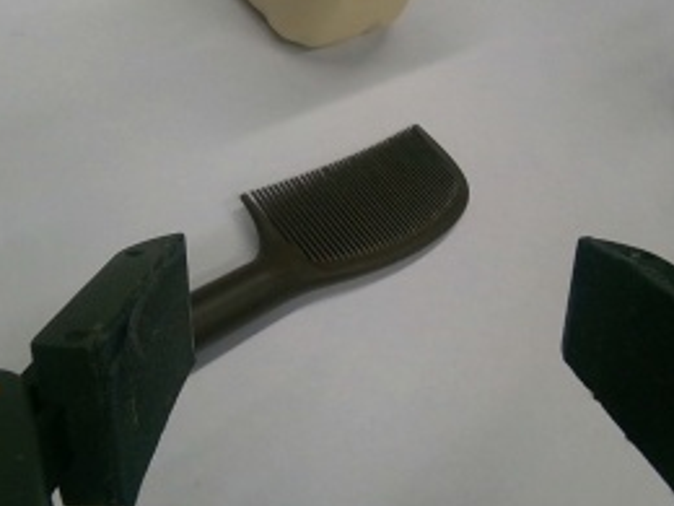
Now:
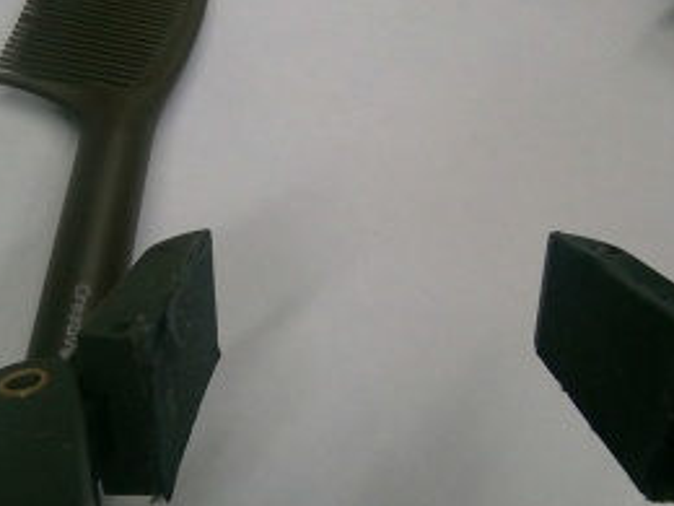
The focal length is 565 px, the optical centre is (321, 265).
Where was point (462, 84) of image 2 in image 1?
[531, 228]
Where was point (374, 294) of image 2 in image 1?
[450, 411]
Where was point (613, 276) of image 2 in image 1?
on the gripper
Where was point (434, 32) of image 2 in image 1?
[508, 181]
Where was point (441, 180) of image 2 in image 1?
[510, 313]
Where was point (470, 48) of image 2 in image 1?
[539, 195]
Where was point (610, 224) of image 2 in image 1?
hidden
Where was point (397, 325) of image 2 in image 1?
[468, 440]
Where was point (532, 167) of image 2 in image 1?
hidden
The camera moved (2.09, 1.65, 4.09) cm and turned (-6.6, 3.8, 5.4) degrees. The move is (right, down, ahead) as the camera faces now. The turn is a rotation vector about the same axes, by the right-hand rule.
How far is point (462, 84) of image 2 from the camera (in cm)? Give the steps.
Same point in image 1: (531, 228)
Lens distortion: small
With the camera's turn undone = (531, 228) rotated by (6.6, -3.8, -5.4) degrees = (485, 146)
Shift in y = 146 - 84 = 62 px
Pixels from centre = 146 - 265 = -119 px
Depth = (focal length * move down - pixels from centre * move ahead) / shift = (565 * 1.65 - (-119) * 4.09) / 62 = (932.25 - (-486.71)) / 62 = 1418.96 / 62 = 22.9 cm
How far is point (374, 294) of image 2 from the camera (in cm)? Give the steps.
Same point in image 1: (450, 411)
Lens distortion: small
With the camera's turn undone = (450, 411) rotated by (6.6, -3.8, -5.4) degrees = (418, 331)
Shift in x = 418 - 374 = 44 px
Pixels from centre = 418 - 321 = 97 px
Depth = (focal length * move right - pixels from centre * move ahead) / shift = (565 * 2.09 - 97 * 4.09) / 44 = (1180.85 - 396.73) / 44 = 784.12 / 44 = 17.8 cm
